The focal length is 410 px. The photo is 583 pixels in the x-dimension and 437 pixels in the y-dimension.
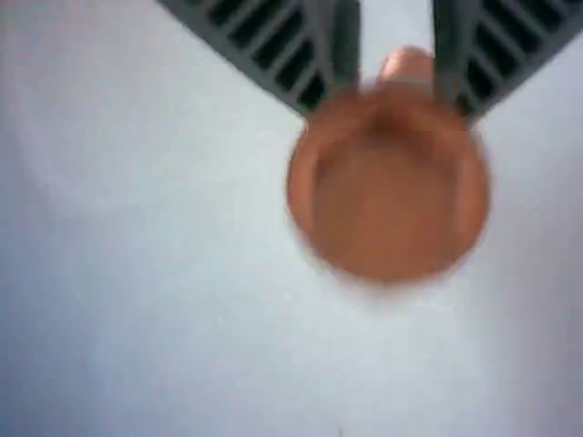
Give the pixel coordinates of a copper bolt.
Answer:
(387, 181)

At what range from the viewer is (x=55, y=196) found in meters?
0.16
